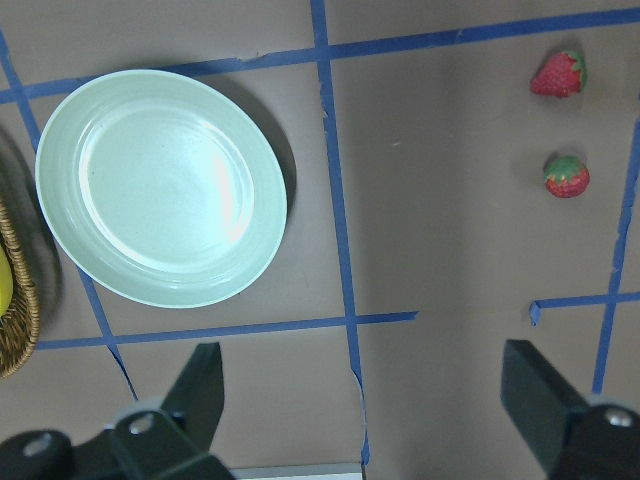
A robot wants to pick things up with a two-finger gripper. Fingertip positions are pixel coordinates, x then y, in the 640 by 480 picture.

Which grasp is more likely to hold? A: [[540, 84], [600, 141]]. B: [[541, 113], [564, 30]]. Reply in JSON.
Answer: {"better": "B", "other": "finger_hits_object"}

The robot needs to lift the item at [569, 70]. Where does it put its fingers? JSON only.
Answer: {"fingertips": [[540, 110], [569, 35]]}

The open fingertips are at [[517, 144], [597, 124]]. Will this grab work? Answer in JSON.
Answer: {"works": false, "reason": "misses"}

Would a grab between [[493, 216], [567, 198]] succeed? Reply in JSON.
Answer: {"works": false, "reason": "slips"}

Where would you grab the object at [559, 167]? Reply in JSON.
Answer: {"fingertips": [[537, 200], [585, 145]]}

